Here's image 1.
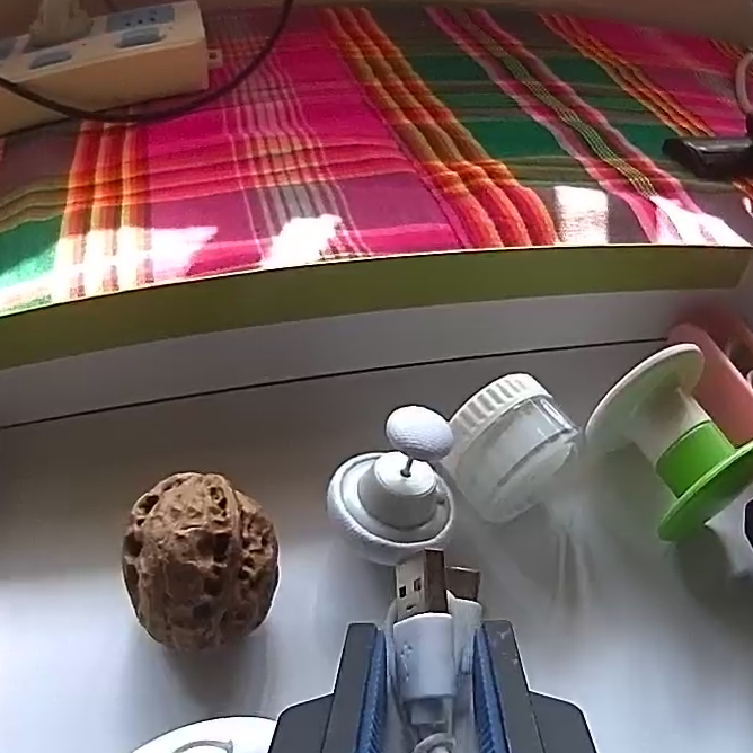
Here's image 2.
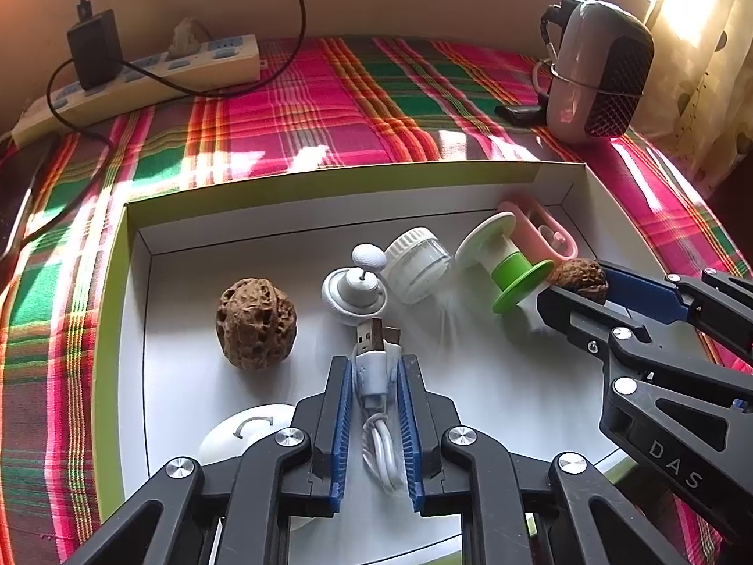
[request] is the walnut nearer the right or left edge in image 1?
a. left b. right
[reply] a.
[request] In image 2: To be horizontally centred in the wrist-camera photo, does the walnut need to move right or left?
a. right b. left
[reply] a.
